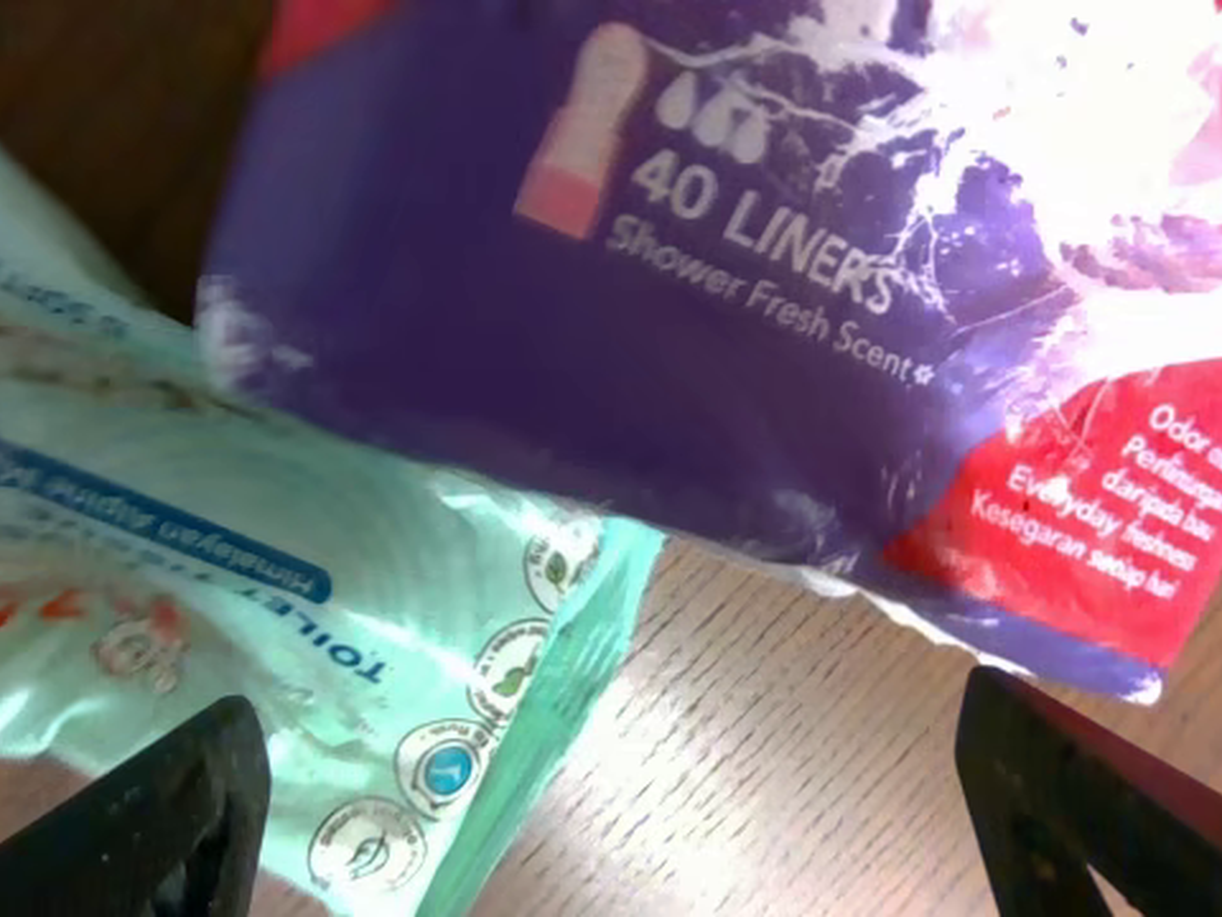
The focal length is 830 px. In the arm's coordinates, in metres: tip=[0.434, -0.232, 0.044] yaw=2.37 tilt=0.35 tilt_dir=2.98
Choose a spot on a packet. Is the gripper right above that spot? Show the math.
Packet: at (871, 284)
Going straight down, the gripper lands at: (541, 663)
Offset right in the image ≈ 0.029 m
Offset up in the image ≈ 0.053 m
Image right, in the arm's axes = (cos(yaw), sin(yaw)) = (cos(2.37), sin(2.37)) = (-0.717, 0.697)
Image up, in the arm's axes = (-sin(yaw), cos(yaw)) = (-0.697, -0.717)
Move = offset right × image right + offset up × image up = 0.029 × (-0.717, 0.697) + 0.053 × (-0.697, -0.717) = (-0.058, -0.018) m
New position = tip + move = (0.434, -0.232) + (-0.058, -0.018) = (0.376, -0.250) m
Length of the move = √((-0.058)² + (-0.018)²) = 0.061 m
Lined up (within 0.02 m)? 0.061 ≥ 0.02, so no
